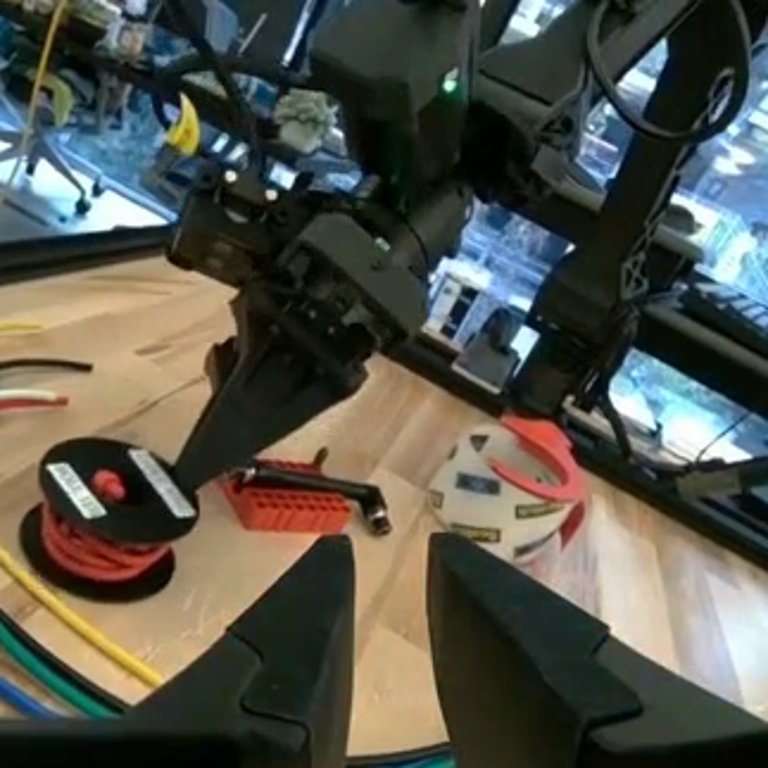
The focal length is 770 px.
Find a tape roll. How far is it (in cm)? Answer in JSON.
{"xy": [510, 483], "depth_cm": 45.4}
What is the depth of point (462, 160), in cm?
38.0
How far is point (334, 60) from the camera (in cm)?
30.5
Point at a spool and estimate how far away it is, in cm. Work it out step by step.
Pixel: (117, 510)
Edges: (84, 595), (132, 448)
Apparent size = √((132 − 84)² + (595 − 448)²) = 155 px
Actual size ≈ 6.3 cm
Depth = focal length × actual size / apparent size = 770 × 6.3 / 155 = 31.3 cm
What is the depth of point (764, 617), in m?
0.581
